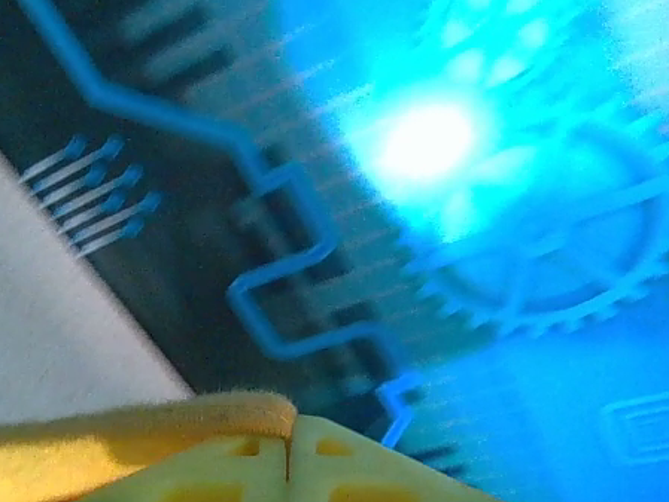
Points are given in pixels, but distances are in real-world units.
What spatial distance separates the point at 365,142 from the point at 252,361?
33.3cm

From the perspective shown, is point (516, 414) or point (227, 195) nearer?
point (227, 195)

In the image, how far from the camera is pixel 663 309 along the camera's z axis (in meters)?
0.651

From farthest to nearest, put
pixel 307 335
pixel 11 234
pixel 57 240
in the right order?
pixel 307 335
pixel 57 240
pixel 11 234

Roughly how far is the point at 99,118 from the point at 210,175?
13.1 centimetres

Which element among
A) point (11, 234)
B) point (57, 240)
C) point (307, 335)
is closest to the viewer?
point (11, 234)

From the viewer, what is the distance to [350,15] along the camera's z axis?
1.680ft

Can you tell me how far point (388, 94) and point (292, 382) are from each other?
0.397m

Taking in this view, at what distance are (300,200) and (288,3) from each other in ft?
0.652

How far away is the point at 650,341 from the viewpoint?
0.675m

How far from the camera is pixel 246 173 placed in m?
0.605

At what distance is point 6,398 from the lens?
20.68 inches

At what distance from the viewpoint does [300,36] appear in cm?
52.5

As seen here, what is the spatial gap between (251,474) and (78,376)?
24.36 inches

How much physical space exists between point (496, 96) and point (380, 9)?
0.133 meters

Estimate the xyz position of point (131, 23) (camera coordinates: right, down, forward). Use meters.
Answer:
(-0.192, -0.217, 0.529)

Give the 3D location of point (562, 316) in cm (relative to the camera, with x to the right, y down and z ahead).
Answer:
(25.1, 7.2, 66.9)

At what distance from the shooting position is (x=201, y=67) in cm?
54.8

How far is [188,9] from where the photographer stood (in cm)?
51.9

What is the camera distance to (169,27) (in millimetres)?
529

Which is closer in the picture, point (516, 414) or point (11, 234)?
point (11, 234)

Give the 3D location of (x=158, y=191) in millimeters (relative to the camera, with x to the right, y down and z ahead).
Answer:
(-195, -66, 626)

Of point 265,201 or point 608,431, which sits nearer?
point 265,201
